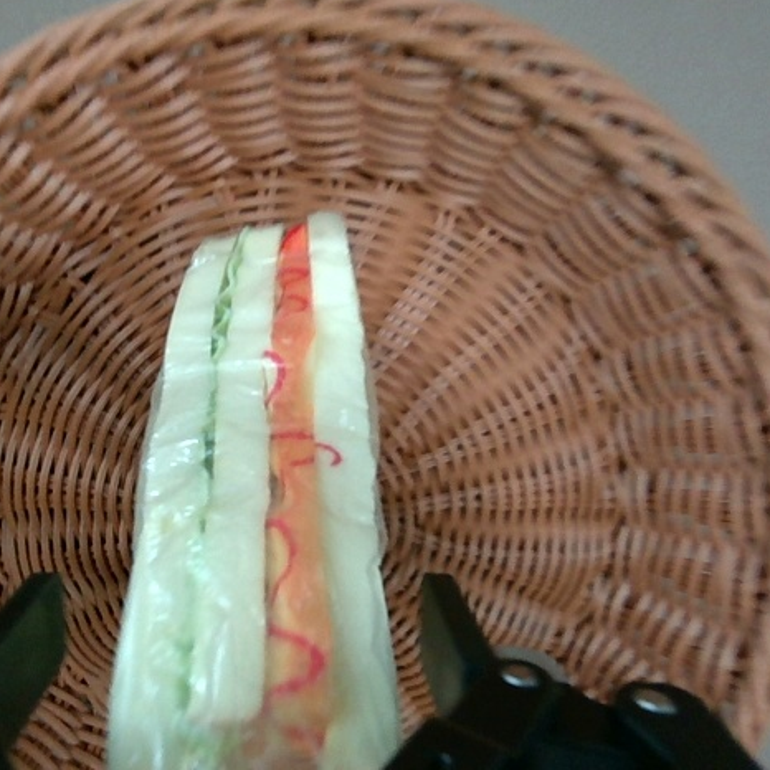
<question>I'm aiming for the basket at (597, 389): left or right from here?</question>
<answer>Right.</answer>
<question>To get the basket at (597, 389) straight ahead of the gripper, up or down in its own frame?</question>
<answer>Up.</answer>
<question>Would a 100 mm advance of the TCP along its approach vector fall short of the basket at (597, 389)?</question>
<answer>Nope.</answer>
